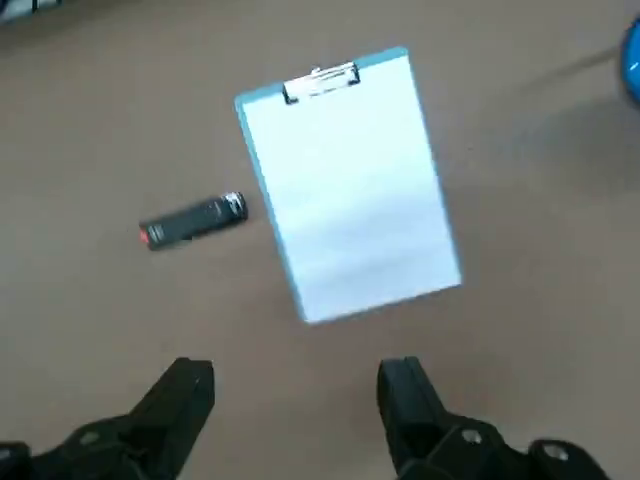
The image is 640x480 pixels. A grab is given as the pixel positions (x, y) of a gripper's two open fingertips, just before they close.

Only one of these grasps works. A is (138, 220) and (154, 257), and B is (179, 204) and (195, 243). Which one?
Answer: B

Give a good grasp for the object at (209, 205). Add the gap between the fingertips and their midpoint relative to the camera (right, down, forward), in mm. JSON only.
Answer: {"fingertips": [[182, 201], [199, 243]], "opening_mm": 53, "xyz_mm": [-159, -26, 464]}

